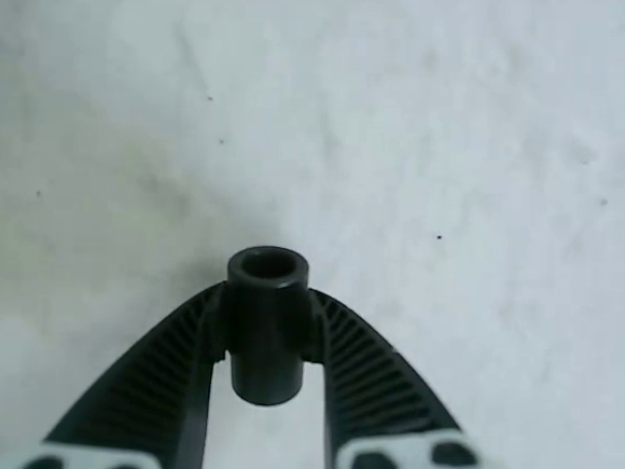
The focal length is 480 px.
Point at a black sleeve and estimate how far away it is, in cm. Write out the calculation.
Location: (267, 321)
Opposite edges: (260, 246), (275, 405)
Size in the image = sqrt((275 - 260)**2 + (405 - 246)**2) = 160 px
True size ~ 4.2 cm
Distance = focal length * true size / size in the image = 480 * 4.2 / 160 = 12.6 cm
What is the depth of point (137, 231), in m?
0.137
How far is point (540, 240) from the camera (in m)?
0.155
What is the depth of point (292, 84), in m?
0.134
